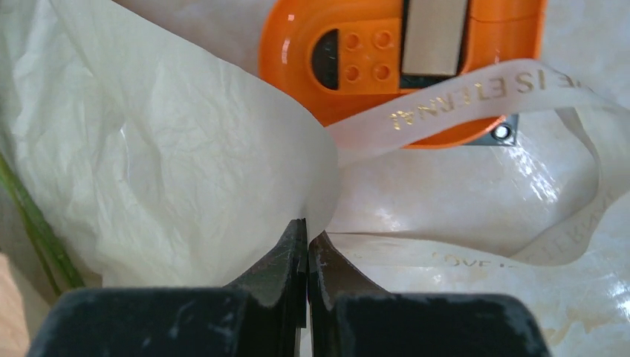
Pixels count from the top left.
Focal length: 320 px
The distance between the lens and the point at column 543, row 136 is 18.0 cm.
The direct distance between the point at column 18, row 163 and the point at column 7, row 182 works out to 2.0 cm.
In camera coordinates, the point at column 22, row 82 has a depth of 27.0 cm.
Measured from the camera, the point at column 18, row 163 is 28.8 cm away.
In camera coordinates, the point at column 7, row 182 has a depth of 28.7 cm.
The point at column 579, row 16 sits 16.3 cm from the camera.
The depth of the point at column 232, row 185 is 22.3 cm.
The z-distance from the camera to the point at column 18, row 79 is 26.9 cm.
